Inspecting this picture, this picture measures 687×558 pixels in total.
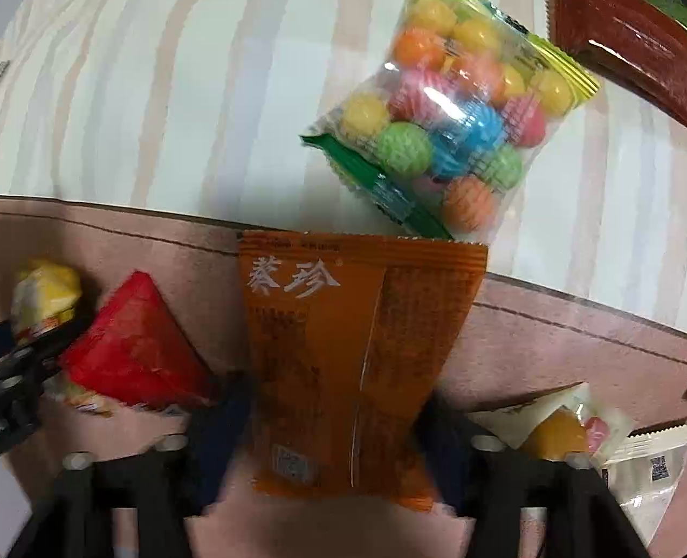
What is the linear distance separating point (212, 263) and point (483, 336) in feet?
0.328

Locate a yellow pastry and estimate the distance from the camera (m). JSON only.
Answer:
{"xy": [562, 433], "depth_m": 0.088}

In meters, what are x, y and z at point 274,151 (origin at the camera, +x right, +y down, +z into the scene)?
(-0.024, -0.045, 0.109)

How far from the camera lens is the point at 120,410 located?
0.464 feet

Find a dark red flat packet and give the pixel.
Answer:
[627,40]

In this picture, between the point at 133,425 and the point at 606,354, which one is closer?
the point at 606,354

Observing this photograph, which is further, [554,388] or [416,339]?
[554,388]

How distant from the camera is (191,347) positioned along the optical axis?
123 millimetres

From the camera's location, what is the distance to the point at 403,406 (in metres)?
0.087

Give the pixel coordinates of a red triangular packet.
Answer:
(136, 352)

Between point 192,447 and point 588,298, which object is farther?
point 588,298

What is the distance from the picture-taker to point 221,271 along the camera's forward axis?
117 mm

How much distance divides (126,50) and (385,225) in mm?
170

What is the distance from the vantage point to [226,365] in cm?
12.2

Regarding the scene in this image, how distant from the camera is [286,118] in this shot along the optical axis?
0.107 metres

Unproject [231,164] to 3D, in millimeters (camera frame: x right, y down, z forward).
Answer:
(-41, -43, 112)

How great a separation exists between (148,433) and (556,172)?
0.702 ft

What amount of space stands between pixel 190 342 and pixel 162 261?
3.5cm

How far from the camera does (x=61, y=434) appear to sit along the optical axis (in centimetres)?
15.8

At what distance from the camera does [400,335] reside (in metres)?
0.079

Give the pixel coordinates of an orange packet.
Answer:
(347,358)
